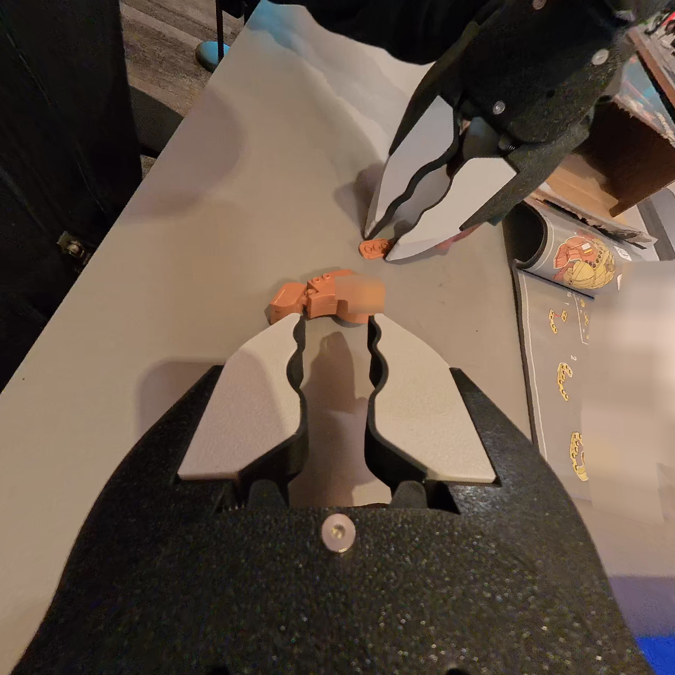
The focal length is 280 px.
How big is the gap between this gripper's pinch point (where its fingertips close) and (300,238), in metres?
0.09

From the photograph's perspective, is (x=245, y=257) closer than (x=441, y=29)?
Yes

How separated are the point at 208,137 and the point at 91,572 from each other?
0.843 ft

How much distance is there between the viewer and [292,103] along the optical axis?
258 mm

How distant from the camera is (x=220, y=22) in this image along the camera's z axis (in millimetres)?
1121

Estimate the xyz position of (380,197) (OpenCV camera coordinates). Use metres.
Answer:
(0.030, -0.098, 0.199)

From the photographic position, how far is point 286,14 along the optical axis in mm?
309

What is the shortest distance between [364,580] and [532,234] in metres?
0.36

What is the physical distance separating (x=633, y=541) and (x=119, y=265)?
0.38m

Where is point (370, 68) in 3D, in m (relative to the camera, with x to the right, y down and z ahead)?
(0.038, -0.309, 0.325)

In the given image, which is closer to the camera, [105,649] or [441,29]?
[105,649]

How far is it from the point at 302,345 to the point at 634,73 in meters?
0.62

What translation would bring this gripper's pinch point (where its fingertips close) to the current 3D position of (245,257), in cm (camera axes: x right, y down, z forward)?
(-6.0, -4.3, 4.2)

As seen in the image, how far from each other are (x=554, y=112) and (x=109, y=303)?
25.3cm

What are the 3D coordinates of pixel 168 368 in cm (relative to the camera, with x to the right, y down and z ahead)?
(-8.8, 1.6, 14.8)

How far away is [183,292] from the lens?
16.5 cm

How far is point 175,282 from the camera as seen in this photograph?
165 millimetres

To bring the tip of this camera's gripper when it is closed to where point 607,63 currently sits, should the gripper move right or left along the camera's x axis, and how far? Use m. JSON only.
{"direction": "right", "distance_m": 0.128}

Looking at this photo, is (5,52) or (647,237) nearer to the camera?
(5,52)

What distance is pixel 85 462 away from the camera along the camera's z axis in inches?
4.87

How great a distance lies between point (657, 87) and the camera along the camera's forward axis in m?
1.63

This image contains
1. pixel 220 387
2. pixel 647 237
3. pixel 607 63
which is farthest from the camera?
pixel 647 237

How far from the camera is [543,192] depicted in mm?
303

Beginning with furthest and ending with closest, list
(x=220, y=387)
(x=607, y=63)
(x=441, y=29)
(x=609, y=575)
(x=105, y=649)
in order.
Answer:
(x=441, y=29)
(x=609, y=575)
(x=607, y=63)
(x=220, y=387)
(x=105, y=649)

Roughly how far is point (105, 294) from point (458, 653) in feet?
0.63

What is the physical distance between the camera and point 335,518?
52 millimetres

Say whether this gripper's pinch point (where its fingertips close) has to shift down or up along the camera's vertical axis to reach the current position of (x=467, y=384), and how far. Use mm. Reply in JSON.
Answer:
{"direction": "down", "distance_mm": 24}
